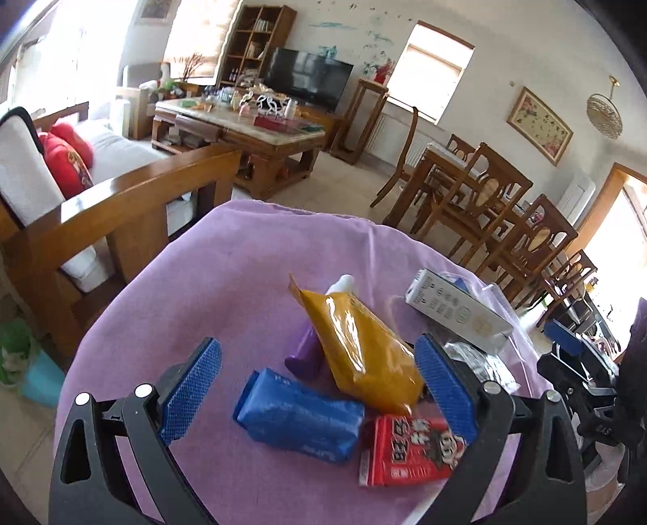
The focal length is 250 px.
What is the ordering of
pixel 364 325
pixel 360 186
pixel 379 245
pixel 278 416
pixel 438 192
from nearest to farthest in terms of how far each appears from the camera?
pixel 278 416 < pixel 364 325 < pixel 379 245 < pixel 438 192 < pixel 360 186

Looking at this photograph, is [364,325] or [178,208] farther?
[178,208]

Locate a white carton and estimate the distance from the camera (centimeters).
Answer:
[457, 311], 20.7 centimeters

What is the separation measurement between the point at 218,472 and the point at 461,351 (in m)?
0.219

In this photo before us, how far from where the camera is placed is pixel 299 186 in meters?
2.067

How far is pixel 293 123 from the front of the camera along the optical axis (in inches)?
66.30

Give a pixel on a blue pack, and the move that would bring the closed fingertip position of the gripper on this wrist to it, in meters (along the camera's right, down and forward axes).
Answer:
[299, 420], offset (-0.010, 0.044, -0.016)

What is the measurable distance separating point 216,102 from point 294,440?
244.0 cm

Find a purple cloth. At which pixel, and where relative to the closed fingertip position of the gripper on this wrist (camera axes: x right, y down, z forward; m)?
(227, 283), offset (-0.075, -0.024, 0.067)

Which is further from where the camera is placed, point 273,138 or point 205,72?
point 205,72

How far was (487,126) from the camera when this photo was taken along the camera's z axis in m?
2.381

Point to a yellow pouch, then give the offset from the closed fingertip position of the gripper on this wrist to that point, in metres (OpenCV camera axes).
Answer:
(356, 343), offset (0.022, 0.007, 0.006)

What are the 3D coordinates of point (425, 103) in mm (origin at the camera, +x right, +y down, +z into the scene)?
(1449, -2266, 2633)

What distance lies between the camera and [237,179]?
1652mm

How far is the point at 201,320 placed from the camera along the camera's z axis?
0.543 ft

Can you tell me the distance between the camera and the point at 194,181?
703 mm

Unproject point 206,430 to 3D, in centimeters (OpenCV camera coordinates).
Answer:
(-6.6, 9.4, 11.3)

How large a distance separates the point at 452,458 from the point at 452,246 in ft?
8.442

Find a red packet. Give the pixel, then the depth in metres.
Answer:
(409, 448), 0.113 metres

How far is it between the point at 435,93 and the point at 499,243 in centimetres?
238.2

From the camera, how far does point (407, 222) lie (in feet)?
7.499

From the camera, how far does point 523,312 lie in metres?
2.081
